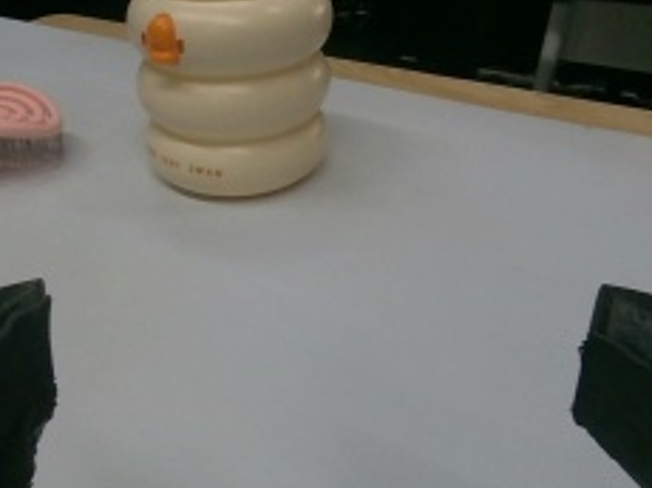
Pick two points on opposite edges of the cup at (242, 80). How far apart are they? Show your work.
Physical span ≈ 9.5 cm
Endpoints: (137, 80), (327, 80)
Apparent span = 327 - 137 = 190 px
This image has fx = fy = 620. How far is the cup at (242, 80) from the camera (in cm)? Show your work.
Distance = focal length · physical span / apparent span = 620 · 9.5 / 190 = 31.0 cm
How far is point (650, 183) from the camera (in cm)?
32.6
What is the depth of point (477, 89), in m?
0.49
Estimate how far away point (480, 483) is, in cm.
18.8
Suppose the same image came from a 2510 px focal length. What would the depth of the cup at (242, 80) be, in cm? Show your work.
Distance = focal length · physical span / apparent span = 2510 · 9.5 / 190 = 125.5 cm
